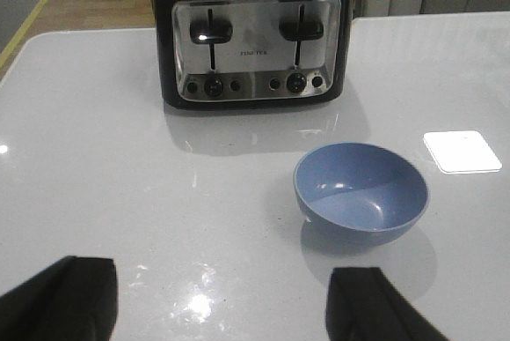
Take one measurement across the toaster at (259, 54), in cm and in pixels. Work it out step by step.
Real span: about 25.9 cm
Edges: (157, 54), (346, 54)
Span in pixels = 346 - 157 = 189 px
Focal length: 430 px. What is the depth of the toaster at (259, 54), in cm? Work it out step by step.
Depth = focal length * real span / span in pixels = 430 * 25.9 / 189 = 58.9 cm
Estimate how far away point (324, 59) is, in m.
0.598
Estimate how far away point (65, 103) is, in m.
0.679
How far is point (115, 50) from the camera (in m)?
0.803
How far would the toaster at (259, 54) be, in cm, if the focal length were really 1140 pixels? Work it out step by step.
Depth = focal length * real span / span in pixels = 1140 * 25.9 / 189 = 156.2 cm
